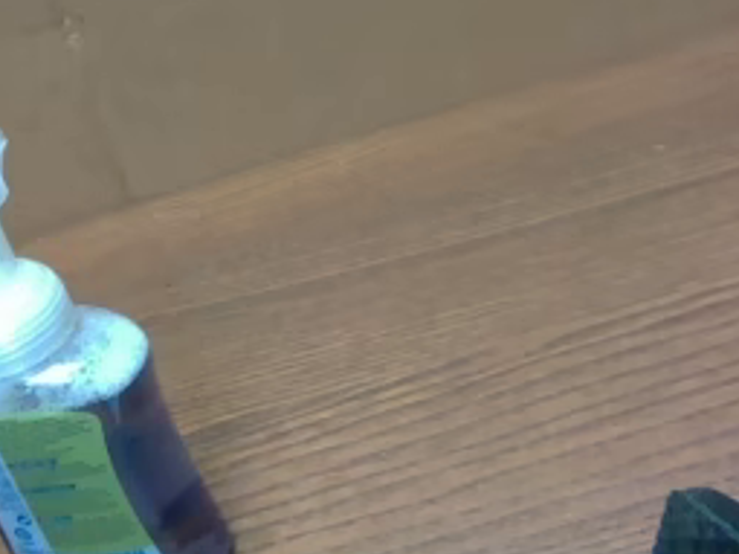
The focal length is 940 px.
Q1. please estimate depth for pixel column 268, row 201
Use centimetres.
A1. It's about 58.2 centimetres away.

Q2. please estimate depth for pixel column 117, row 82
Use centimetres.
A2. It's about 58.0 centimetres away.

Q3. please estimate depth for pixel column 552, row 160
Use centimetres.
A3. It's about 53.8 centimetres away.

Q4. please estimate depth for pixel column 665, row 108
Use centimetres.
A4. It's about 55.9 centimetres away.

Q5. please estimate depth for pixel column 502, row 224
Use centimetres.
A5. It's about 49.5 centimetres away.

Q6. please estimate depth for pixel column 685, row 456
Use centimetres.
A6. It's about 34.5 centimetres away.

